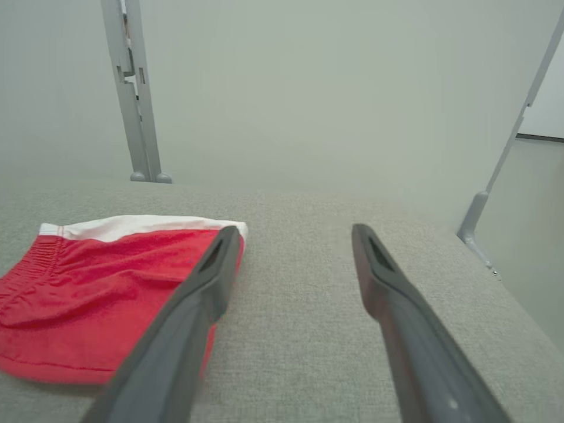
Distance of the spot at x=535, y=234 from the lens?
62.7 inches.

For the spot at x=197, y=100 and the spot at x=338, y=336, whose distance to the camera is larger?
The spot at x=197, y=100.

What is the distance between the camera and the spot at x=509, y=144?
31.8 inches.

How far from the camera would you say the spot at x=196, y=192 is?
17.4 inches.

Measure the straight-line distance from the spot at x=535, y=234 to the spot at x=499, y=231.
8.1 inches.

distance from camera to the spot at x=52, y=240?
9.6 inches.

